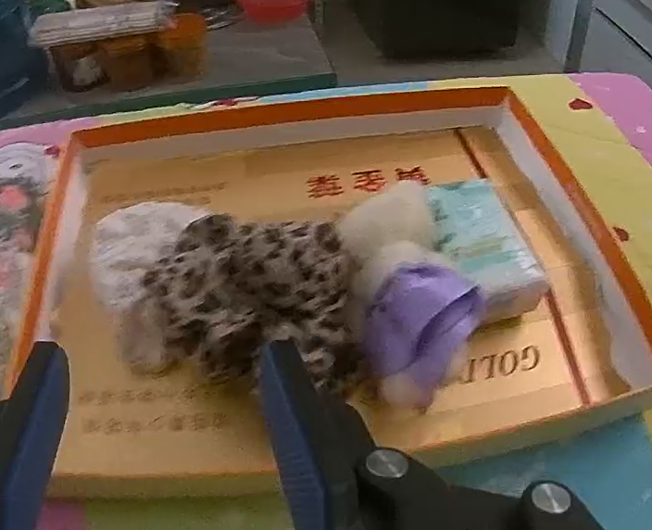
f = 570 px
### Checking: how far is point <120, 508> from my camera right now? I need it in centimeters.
21.2

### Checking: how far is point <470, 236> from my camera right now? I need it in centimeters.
26.8

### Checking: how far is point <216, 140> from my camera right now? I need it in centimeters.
35.1

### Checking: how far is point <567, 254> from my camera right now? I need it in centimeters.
30.4

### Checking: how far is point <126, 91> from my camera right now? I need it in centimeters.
93.6

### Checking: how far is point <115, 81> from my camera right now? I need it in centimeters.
93.0

